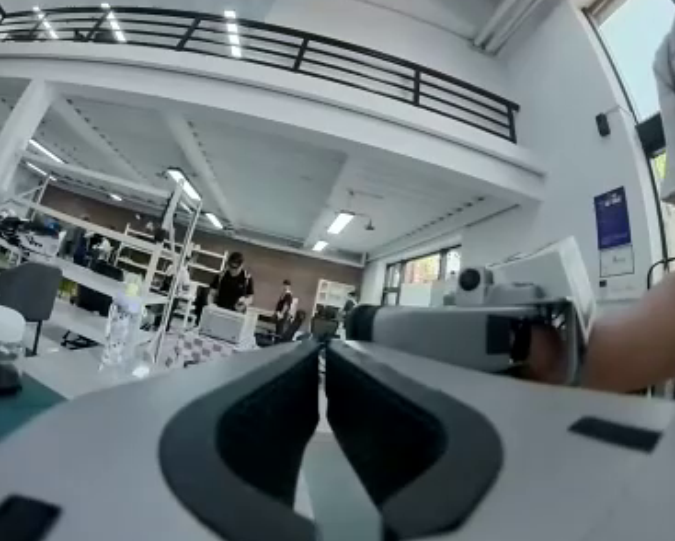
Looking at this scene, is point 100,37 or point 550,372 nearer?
point 550,372

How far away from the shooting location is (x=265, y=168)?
346.1cm

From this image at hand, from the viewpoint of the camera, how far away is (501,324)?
12.7 cm

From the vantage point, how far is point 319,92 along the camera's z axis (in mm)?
1979

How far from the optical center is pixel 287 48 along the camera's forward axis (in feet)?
7.304

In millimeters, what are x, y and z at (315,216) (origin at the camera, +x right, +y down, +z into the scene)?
(-390, -952, 4824)

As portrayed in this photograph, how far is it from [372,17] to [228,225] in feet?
15.865

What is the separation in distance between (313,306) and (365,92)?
4.805m

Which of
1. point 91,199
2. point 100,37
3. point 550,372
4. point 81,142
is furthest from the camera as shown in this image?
point 91,199

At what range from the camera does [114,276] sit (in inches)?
97.11

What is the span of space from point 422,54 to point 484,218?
2.210 meters

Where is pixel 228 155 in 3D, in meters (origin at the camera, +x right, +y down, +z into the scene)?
(-1.439, -1.475, 3.261)

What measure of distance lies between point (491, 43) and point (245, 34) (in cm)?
325.0

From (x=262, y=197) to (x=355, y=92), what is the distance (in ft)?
9.159

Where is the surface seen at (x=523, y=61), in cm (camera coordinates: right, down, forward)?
(244.1, -249.2, 251.0)

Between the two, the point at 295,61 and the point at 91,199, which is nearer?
the point at 295,61

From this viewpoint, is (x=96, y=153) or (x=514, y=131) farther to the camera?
(x=96, y=153)

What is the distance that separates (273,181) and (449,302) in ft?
12.885

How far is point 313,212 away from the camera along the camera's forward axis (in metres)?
4.680

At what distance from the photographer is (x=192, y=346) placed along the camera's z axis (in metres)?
2.370

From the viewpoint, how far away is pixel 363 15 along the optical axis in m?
2.543

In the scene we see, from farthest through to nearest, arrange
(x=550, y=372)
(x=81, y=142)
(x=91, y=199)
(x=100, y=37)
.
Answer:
1. (x=91, y=199)
2. (x=81, y=142)
3. (x=100, y=37)
4. (x=550, y=372)

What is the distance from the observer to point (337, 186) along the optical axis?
3.570 meters
